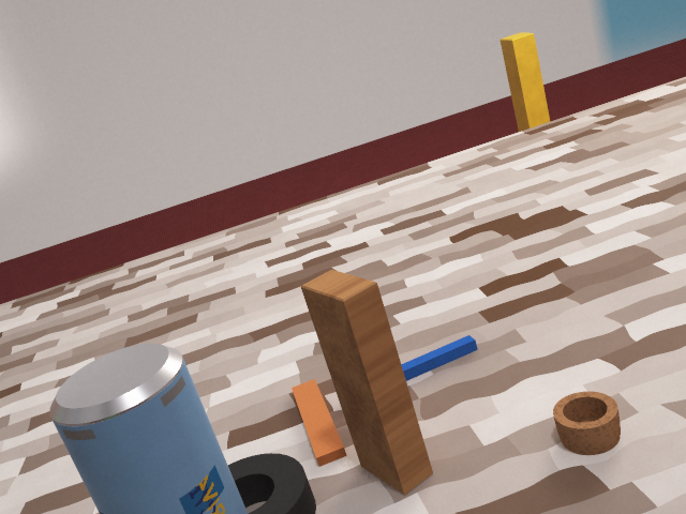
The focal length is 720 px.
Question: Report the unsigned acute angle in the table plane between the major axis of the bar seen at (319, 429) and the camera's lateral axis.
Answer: 76°

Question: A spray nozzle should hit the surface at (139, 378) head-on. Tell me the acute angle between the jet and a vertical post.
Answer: 1°

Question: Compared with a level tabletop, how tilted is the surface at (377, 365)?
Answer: 90°

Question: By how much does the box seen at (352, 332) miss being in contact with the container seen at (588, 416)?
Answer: 67mm

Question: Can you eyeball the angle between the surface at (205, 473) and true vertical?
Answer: 0°

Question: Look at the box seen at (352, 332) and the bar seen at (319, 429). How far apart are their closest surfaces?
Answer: 16mm

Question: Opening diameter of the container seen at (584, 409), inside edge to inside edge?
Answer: 22mm

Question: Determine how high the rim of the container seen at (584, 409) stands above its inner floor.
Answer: 15mm

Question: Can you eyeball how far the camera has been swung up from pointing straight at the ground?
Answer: 70°

